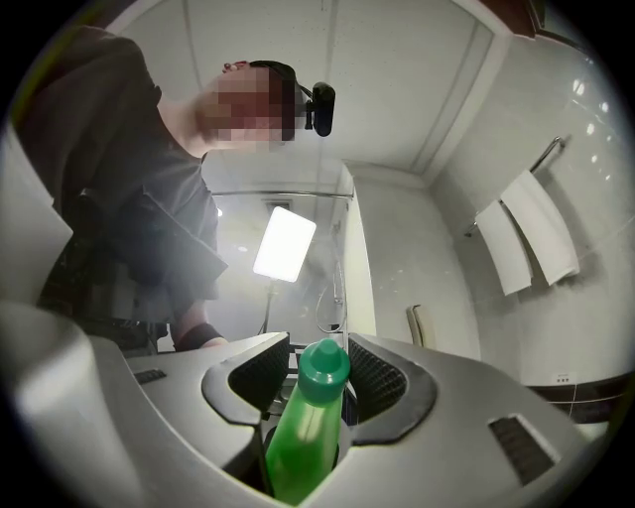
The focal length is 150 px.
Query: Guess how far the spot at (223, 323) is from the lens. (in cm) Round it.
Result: Approximately 104 cm.
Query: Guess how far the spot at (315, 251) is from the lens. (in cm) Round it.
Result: Approximately 127 cm.
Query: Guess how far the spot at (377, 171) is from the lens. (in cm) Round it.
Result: Approximately 82 cm.
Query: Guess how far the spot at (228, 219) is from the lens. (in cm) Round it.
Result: Approximately 126 cm.
